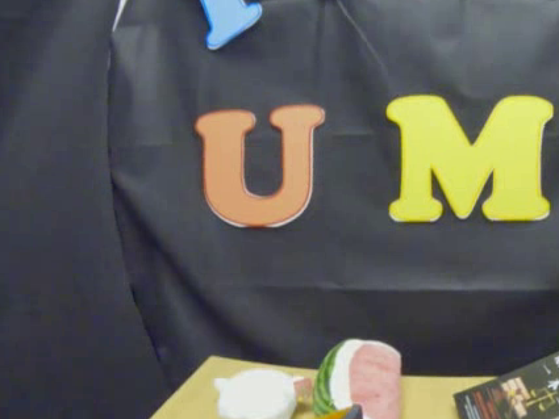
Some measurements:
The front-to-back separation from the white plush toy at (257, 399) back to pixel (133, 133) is 45.5 centimeters.
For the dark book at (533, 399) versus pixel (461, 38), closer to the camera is the dark book at (533, 399).
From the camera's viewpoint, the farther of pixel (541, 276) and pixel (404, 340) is pixel (404, 340).
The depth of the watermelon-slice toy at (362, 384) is 64.4 centimeters.
